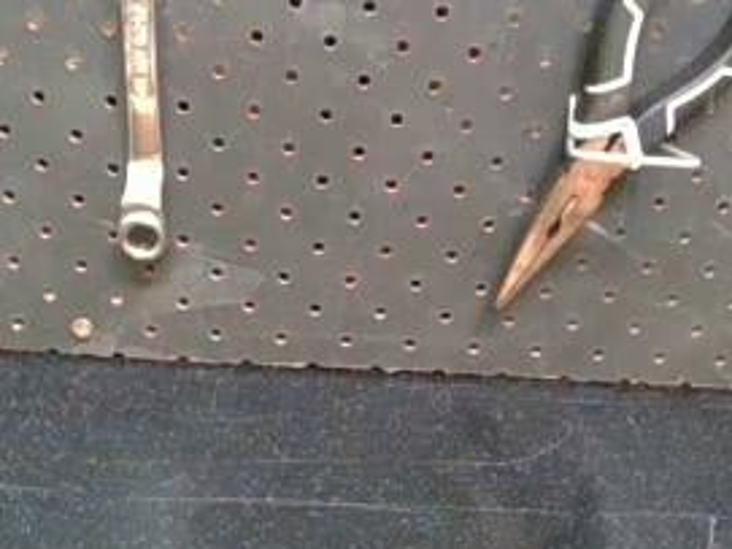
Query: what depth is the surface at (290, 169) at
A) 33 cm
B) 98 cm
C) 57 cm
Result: A)
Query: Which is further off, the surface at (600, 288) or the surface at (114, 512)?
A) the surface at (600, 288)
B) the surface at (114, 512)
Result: A)
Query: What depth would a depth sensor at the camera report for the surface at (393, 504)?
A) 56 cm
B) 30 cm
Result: B)
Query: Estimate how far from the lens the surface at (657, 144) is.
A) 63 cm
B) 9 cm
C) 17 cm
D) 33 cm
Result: D)
